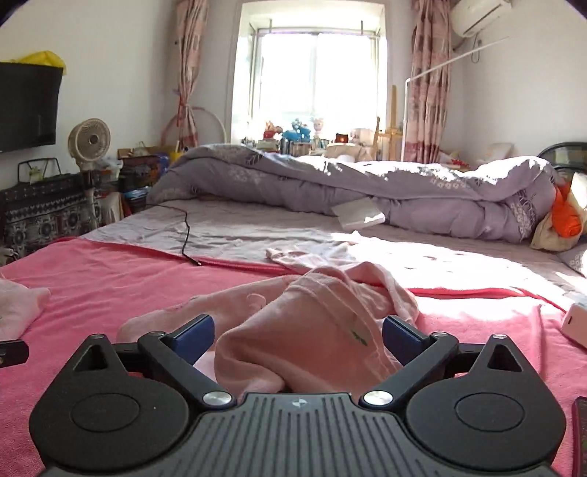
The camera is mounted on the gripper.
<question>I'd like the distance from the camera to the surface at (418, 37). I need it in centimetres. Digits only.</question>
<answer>170.9</answer>
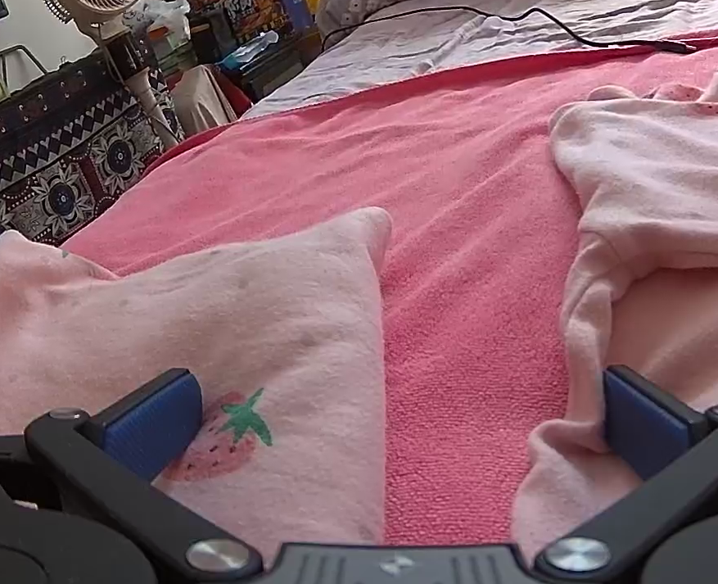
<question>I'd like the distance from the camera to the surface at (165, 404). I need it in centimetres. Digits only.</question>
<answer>12.7</answer>
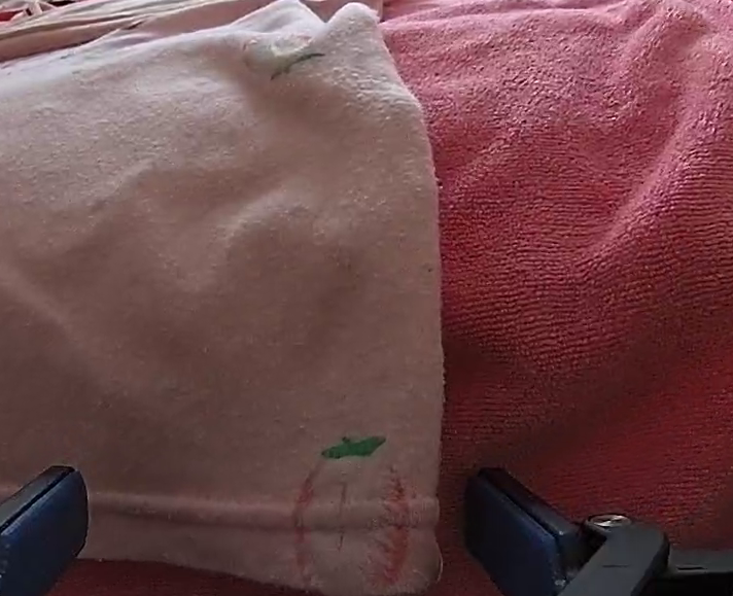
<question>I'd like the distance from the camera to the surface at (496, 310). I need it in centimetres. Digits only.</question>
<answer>14.5</answer>
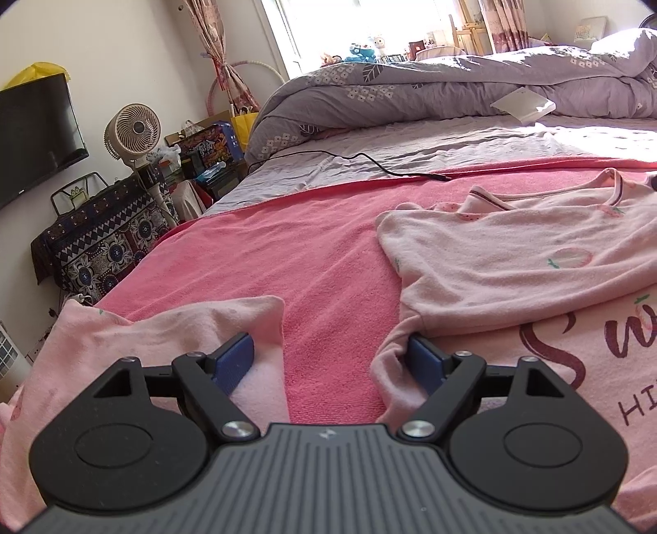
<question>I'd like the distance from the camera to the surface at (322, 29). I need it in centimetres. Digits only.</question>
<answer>237.3</answer>
